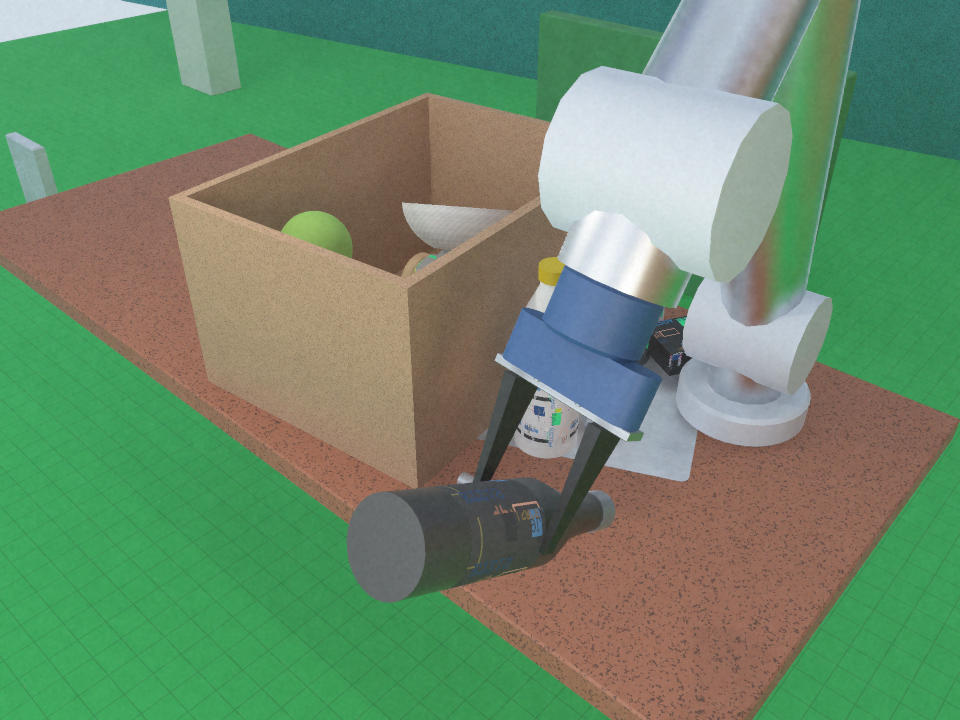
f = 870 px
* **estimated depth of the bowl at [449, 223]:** 88.0 cm
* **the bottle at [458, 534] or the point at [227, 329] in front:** The bottle at [458, 534]
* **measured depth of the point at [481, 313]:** 80.5 cm
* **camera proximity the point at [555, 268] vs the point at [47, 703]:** The point at [555, 268]
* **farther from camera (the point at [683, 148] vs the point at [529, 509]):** The point at [529, 509]
